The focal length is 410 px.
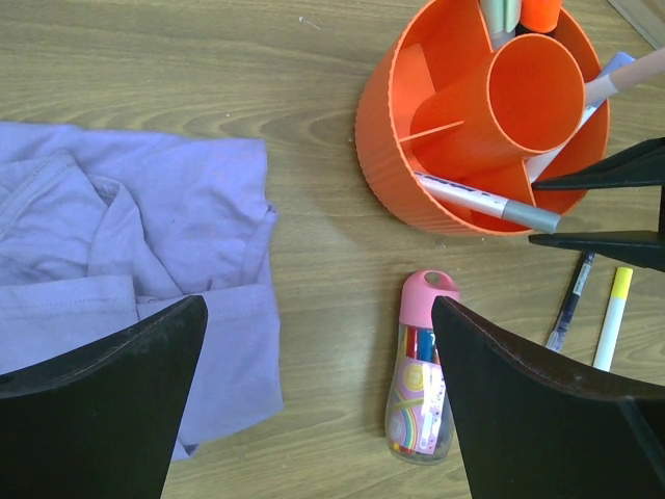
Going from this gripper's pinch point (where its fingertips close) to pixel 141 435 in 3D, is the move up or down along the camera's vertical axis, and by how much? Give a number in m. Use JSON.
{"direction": "down", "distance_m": 0.027}

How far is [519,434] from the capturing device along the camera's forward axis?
81 millimetres

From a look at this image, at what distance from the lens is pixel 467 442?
113mm

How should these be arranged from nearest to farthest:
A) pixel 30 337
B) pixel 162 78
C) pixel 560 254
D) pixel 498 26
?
1. pixel 30 337
2. pixel 498 26
3. pixel 162 78
4. pixel 560 254

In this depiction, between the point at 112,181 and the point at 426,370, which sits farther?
the point at 426,370

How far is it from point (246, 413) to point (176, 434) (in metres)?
0.131

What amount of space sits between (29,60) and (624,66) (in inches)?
13.93

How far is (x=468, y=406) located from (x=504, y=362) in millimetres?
31

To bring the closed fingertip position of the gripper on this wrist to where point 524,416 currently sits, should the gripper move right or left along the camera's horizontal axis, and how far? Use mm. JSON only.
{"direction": "right", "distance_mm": 43}

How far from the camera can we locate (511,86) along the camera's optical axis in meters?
0.255

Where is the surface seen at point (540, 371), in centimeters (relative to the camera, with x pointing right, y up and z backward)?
(4.0, -2.3, -7.9)

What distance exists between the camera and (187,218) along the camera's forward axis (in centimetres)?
24.3

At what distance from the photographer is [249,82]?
286mm

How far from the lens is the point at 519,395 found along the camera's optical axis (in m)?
0.081

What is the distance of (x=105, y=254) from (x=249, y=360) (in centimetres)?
10.3

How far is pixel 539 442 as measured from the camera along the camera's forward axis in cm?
7.3

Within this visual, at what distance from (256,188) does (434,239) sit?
0.505 ft

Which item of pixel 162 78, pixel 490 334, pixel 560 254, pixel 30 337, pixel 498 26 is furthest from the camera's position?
pixel 560 254

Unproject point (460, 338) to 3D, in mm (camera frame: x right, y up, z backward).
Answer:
(37, -25, -119)

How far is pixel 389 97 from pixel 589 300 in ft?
0.957

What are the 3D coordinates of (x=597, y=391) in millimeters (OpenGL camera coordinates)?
(42, -22, -65)

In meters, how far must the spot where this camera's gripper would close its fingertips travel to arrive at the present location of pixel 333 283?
0.155

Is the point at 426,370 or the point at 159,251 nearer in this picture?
the point at 159,251

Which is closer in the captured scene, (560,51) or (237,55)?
(560,51)

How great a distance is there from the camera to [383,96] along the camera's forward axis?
0.231 m

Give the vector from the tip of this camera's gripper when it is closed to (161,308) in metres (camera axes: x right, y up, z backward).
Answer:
(-0.089, -0.011, -0.072)

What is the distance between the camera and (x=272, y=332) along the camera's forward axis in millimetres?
242
